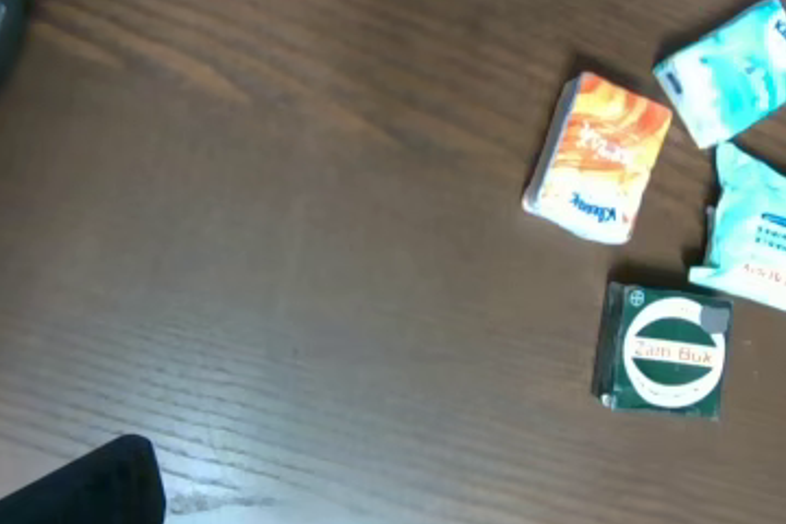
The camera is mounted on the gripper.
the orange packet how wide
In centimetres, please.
5.5 centimetres
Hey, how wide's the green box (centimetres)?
6.6 centimetres
